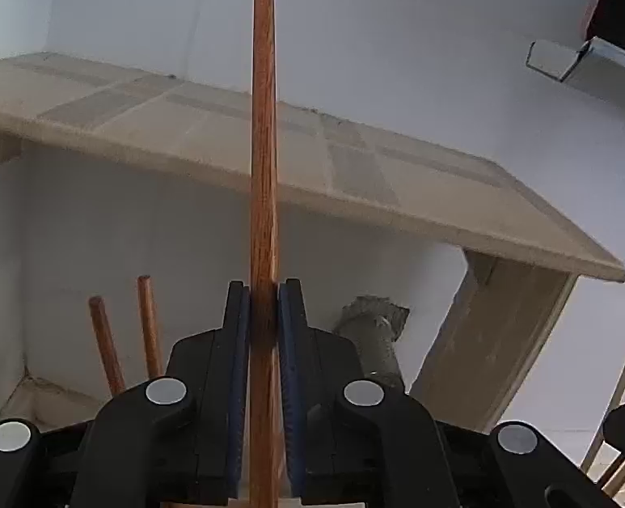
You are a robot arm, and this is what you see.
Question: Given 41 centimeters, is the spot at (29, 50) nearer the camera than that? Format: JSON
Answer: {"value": true}

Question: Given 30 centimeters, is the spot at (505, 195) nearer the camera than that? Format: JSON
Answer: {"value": true}

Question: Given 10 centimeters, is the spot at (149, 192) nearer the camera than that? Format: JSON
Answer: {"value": false}

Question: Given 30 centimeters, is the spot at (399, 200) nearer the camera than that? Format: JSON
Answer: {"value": true}

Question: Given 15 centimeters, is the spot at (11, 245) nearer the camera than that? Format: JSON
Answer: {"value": false}

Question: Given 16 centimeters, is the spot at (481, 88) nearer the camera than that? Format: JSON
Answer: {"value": false}

